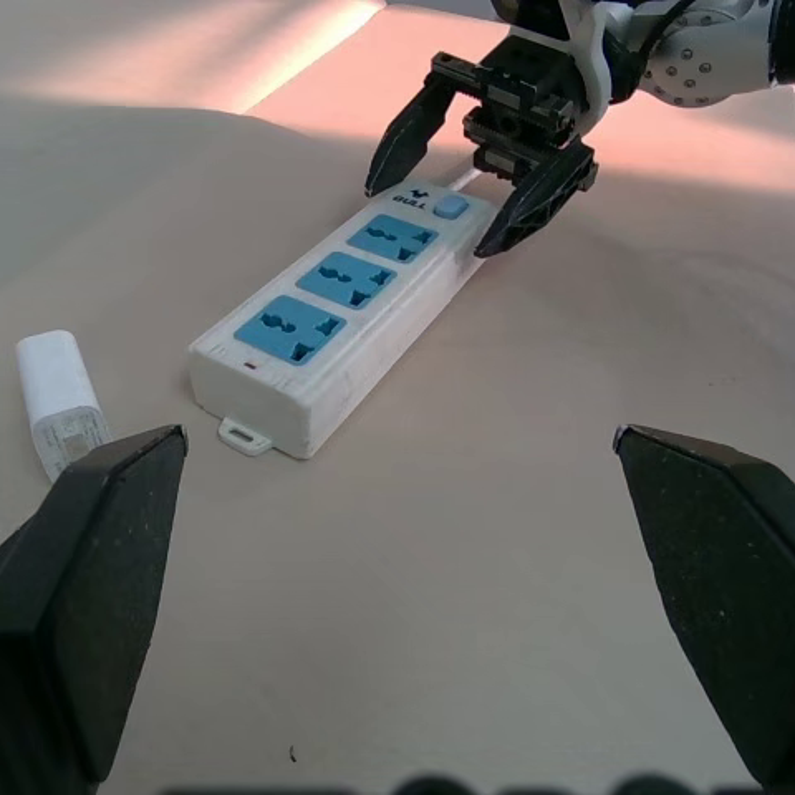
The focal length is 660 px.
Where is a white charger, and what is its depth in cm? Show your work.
Pixel: (67, 423)
Opposite edges: (29, 413), (93, 389)
Size in pixels = √((93 − 29)² + (413 − 389)²) = 68 px
Real size ≈ 2.3 cm
Depth = focal length × real size ÷ size in pixels = 660 × 2.3 ÷ 68 = 22.3 cm
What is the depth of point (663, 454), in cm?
9.0
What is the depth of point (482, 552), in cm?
22.6
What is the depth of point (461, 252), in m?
0.309
